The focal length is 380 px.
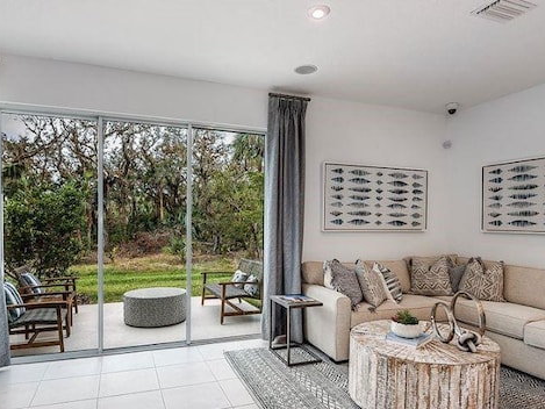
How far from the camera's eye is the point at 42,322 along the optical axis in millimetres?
3386

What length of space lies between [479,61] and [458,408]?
2.80 m

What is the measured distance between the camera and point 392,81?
12.8 ft

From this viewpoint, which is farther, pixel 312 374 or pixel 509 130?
pixel 509 130

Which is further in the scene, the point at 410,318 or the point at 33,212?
the point at 33,212

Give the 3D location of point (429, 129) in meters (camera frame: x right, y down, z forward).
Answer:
(2.06, -0.98, 5.04)

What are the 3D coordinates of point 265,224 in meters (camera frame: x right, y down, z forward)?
(-0.08, 0.22, 4.17)

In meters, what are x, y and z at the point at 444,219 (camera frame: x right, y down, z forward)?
(2.29, 0.19, 5.11)

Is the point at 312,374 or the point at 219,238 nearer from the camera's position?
the point at 312,374

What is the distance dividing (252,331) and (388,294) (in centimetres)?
153

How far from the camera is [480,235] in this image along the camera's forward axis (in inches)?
183

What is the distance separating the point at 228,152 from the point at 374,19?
2.10 metres

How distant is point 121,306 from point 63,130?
184 cm

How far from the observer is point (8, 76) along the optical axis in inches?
129

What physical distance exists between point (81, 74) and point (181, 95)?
919mm

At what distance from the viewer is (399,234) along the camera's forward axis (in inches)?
191

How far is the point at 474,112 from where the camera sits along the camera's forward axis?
475cm

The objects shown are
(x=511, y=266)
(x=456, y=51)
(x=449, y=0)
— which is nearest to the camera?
(x=449, y=0)

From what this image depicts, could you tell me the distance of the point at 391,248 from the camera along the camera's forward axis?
4.81 meters

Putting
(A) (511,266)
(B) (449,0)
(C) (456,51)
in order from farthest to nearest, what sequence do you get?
(A) (511,266) → (C) (456,51) → (B) (449,0)

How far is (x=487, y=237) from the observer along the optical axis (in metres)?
4.56

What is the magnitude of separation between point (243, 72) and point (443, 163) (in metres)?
3.01

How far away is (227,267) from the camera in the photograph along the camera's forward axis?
4220mm
